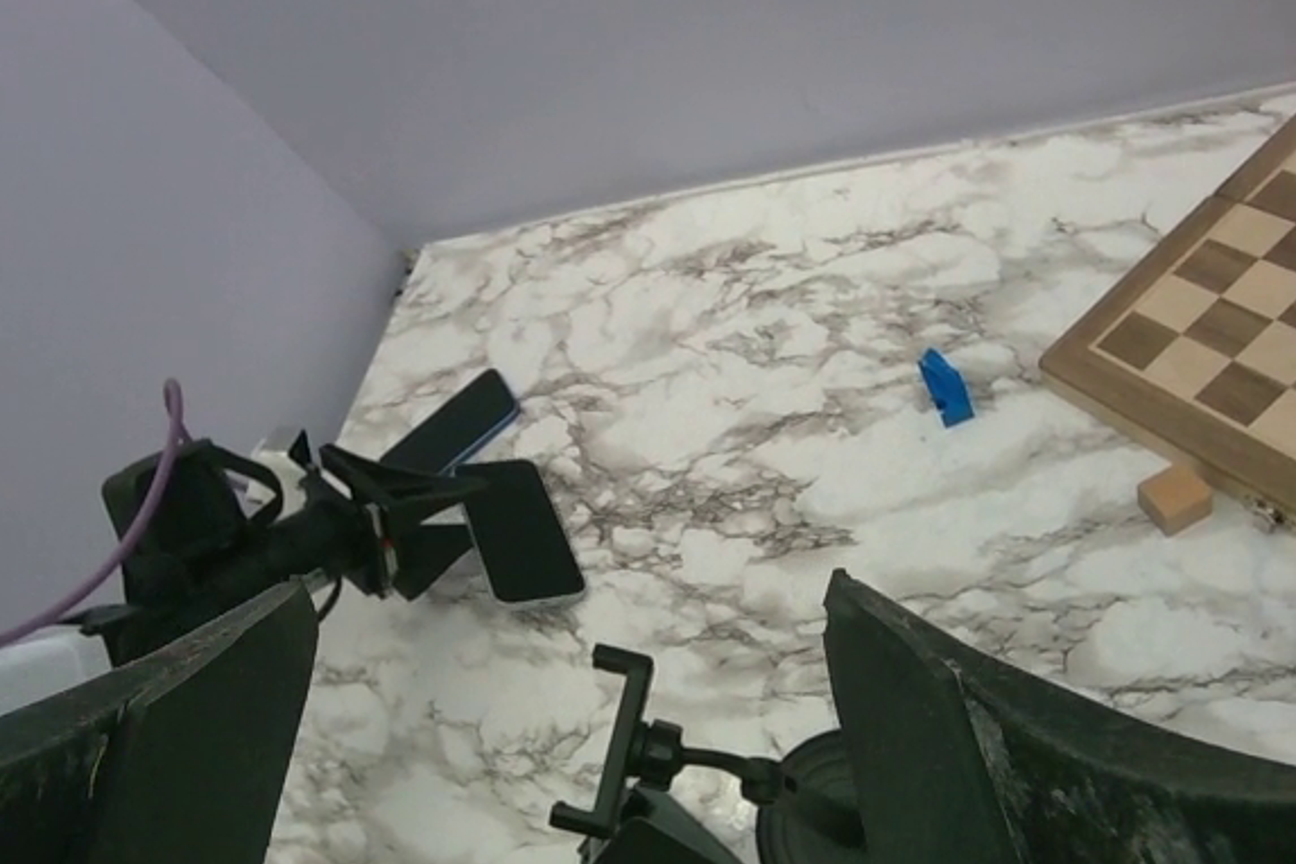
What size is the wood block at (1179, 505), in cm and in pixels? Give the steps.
Actual size: about 3.3 cm
Endpoints: (1160, 471), (1191, 526)
Size in the image = sqrt((1191 - 1160)^2 + (526 - 471)^2) = 63 px
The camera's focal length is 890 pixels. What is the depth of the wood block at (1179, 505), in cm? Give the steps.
Depth = focal length * actual size / size in the image = 890 * 3.3 / 63 = 46.6 cm
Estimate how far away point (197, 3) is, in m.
0.767
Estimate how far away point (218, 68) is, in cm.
83.7
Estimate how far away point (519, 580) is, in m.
0.639
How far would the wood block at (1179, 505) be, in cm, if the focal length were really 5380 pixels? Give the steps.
Depth = focal length * actual size / size in the image = 5380 * 3.3 / 63 = 281.8 cm
